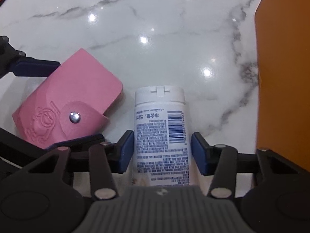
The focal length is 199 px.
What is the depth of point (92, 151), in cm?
8.6
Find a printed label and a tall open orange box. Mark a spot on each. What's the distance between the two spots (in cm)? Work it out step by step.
Printed label: pixel (160, 133), depth ≈ 12.3 cm
Tall open orange box: pixel (307, 80), depth ≈ 10.9 cm
Difference in the image plane ≈ 10.5 cm
Depth difference = 12.3 − 10.9 = 1.4 cm
Distance = √(difference in the image plane² + depth difference²) = √(10.5² + 1.4²) = 10.6 cm
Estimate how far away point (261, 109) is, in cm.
17.1
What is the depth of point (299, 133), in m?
0.106
